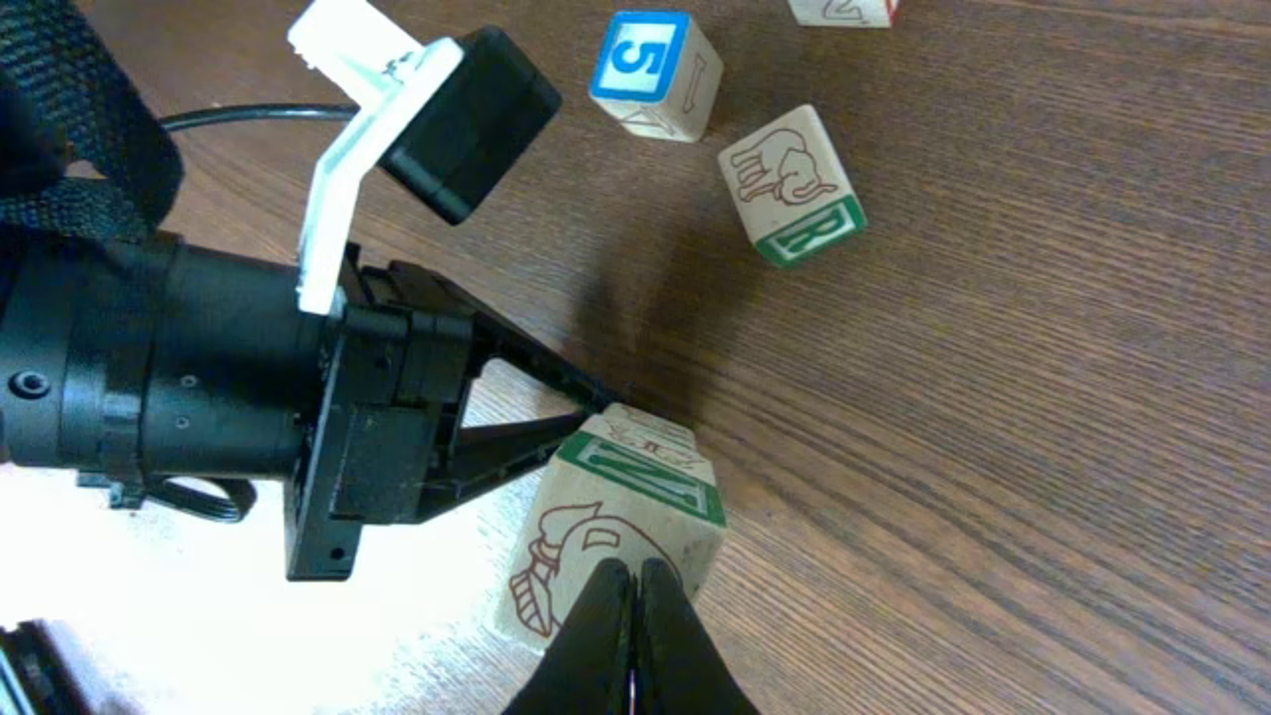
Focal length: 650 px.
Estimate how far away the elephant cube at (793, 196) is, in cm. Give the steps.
True size ≈ 4.0 cm
Edge pixels: (760, 129), (820, 248)
Size in pixels = √((820 − 760)² + (248 − 129)²) = 133 px
Depth = focal length × true size / size in pixels = 650 × 4.0 / 133 = 19.5 cm
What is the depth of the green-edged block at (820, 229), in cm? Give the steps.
True size ≈ 3.1 cm
Edge pixels: (765, 257), (861, 209)
Size in pixels = √((861 − 765)² + (257 − 209)²) = 107 px
Depth = focal length × true size / size in pixels = 650 × 3.1 / 107 = 18.8 cm
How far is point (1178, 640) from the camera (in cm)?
15.3
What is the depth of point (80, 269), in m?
0.134
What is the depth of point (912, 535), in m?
0.182
